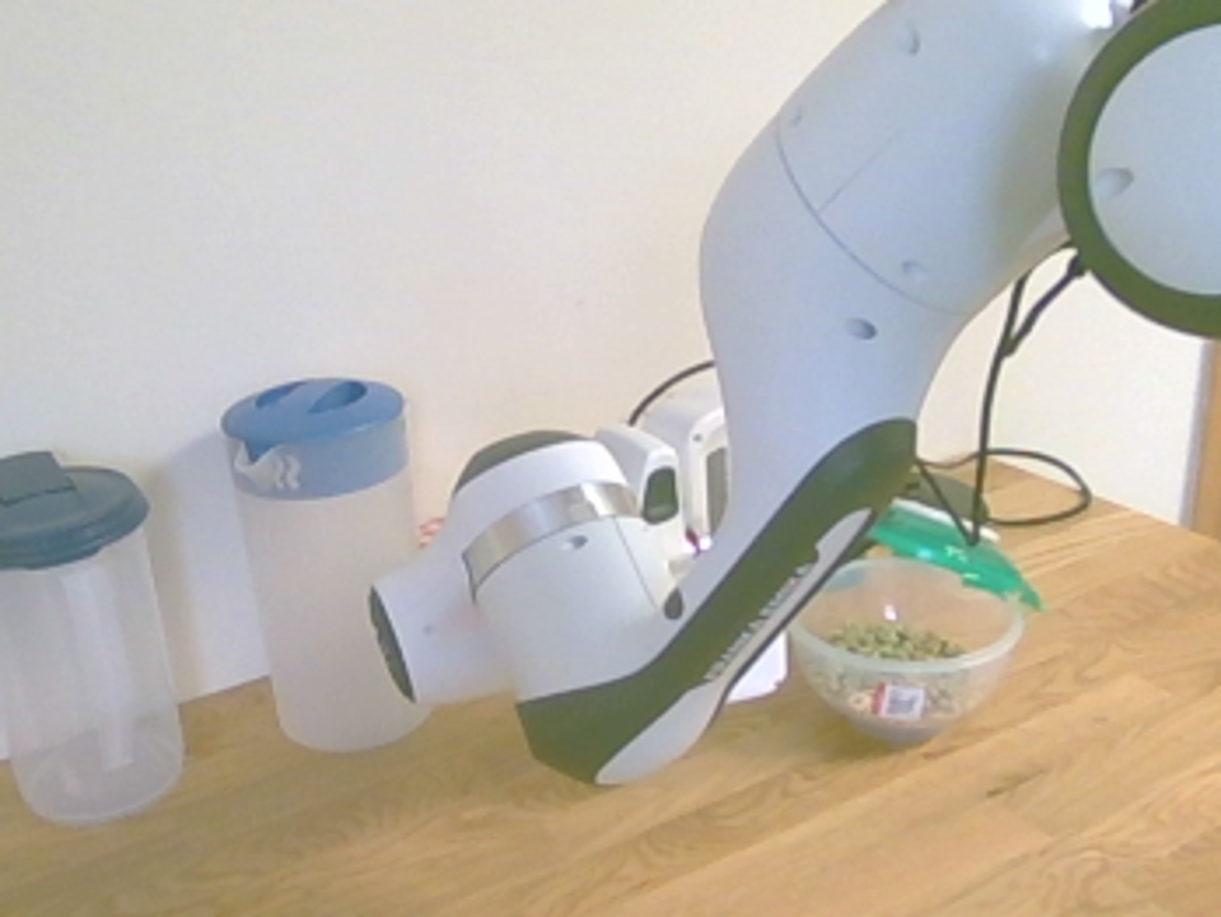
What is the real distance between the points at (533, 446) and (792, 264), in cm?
21.5
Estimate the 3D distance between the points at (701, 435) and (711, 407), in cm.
2.6
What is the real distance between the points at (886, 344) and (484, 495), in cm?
24.0
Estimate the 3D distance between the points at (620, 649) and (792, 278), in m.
0.204
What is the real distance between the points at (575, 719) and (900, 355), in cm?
23.0
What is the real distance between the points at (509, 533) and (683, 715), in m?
0.122
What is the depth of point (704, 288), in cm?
54.2
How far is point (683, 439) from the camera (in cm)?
78.2
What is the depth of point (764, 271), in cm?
51.0
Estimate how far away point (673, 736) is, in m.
0.646
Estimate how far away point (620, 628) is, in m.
0.646
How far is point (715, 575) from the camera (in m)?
0.580
